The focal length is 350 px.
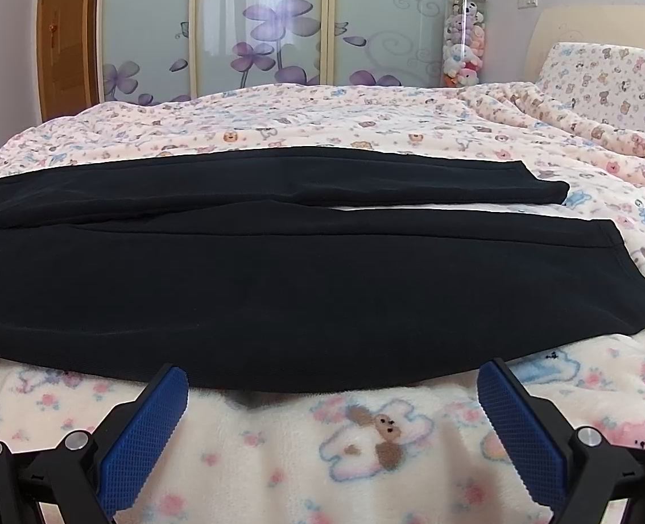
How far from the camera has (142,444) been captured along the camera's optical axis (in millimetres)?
75

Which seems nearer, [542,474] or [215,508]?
[542,474]

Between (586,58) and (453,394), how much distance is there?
1150 mm

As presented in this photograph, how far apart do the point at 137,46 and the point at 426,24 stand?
1875 millimetres

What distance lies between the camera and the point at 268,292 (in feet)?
0.64

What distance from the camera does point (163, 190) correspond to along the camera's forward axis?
12.81 inches

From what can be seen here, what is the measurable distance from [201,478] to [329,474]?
0.04 metres

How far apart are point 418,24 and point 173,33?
5.082 ft

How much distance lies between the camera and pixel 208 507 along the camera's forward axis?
90mm

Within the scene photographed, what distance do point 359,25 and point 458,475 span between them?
230.0 centimetres

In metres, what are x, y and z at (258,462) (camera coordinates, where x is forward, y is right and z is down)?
(0.107, -0.023, 0.070)

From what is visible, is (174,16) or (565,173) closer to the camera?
(565,173)

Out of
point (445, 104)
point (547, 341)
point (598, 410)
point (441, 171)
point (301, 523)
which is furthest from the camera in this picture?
point (445, 104)

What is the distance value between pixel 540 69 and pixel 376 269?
143.1cm

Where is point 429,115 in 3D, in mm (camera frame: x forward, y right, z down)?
(803, 265, -371)

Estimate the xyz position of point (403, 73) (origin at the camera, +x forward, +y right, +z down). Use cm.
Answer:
(197.5, 50.6, -120.4)

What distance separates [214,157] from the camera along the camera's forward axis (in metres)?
0.42

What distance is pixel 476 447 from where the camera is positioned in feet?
0.36

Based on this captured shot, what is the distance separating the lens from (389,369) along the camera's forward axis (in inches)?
5.81

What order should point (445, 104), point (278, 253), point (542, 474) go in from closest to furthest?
point (542, 474), point (278, 253), point (445, 104)

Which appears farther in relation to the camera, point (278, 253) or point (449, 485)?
point (278, 253)

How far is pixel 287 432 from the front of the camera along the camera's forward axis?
12.0cm

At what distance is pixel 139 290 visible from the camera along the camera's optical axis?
0.20m
